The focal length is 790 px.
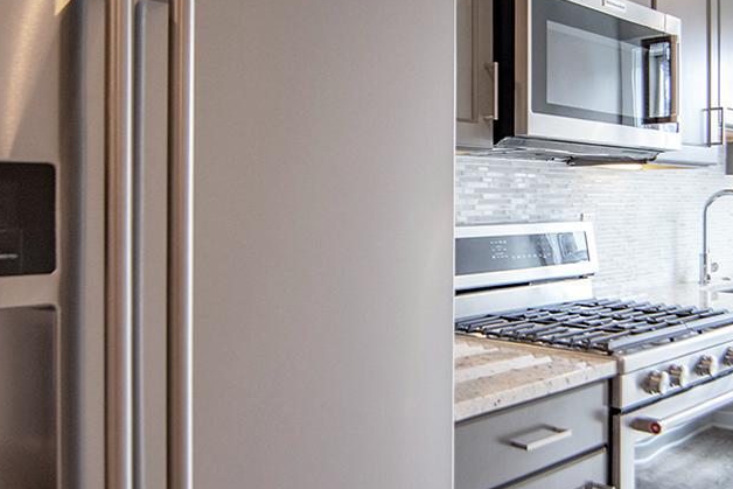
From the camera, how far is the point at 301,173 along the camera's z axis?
104 cm

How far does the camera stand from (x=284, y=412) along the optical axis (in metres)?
1.02

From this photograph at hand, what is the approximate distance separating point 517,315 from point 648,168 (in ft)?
3.71

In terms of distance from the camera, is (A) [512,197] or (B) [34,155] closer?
(B) [34,155]

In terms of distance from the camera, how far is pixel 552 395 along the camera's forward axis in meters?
1.57

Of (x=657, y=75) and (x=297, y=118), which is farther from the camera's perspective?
(x=657, y=75)

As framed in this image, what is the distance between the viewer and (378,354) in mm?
1132

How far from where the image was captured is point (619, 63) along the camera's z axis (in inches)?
89.0

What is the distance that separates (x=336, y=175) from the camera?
1078mm

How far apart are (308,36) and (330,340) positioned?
40 cm

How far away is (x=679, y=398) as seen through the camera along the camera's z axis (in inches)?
73.5

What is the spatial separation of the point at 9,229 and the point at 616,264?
247cm

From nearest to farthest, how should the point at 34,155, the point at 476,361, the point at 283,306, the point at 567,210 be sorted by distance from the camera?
the point at 34,155 < the point at 283,306 < the point at 476,361 < the point at 567,210

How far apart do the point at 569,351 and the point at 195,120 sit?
115cm

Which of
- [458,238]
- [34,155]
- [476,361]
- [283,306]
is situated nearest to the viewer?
[34,155]

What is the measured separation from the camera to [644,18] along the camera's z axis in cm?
231

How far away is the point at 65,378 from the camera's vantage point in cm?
86

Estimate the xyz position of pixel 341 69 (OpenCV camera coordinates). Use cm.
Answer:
(-3, -24, 109)

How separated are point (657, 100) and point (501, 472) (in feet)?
4.54

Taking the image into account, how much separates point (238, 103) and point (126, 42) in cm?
17

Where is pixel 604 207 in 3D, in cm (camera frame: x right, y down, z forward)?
(89, -14, 285)

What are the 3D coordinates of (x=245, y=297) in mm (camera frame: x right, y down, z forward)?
(-141, 65, 982)
